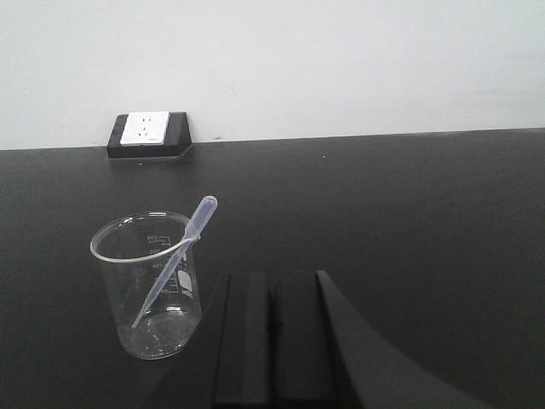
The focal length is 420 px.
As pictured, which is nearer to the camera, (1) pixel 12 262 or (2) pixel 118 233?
(2) pixel 118 233

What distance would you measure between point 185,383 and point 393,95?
80.2 centimetres

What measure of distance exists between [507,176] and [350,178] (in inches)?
8.58

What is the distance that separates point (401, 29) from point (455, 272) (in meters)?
0.518

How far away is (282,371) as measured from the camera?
8.0 cm

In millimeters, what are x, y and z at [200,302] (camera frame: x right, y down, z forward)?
(-64, 100, 377)

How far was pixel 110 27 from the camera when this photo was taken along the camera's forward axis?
2.648 feet

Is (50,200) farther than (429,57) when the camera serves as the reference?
No

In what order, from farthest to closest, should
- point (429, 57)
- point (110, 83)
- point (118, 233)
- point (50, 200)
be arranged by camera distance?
point (110, 83)
point (429, 57)
point (50, 200)
point (118, 233)

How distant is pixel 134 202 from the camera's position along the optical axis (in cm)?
60.8

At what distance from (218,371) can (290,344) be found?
18mm

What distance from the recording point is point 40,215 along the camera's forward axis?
0.589m

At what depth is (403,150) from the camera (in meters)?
0.735

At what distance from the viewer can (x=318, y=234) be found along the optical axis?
1.578 ft

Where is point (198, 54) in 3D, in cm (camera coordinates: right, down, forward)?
(-14.1, -26.2, 81.1)

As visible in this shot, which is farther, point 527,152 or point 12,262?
point 527,152

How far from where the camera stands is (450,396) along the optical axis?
0.210 ft

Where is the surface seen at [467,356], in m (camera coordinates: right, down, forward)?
(0.139, 0.119, 0.303)

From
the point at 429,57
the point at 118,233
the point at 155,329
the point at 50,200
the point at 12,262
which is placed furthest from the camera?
the point at 429,57

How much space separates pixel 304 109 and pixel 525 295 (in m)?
0.556

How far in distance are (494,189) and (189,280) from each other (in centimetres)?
43.5

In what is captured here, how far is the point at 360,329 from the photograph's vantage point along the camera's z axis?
3.45 inches

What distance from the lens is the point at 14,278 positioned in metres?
0.440
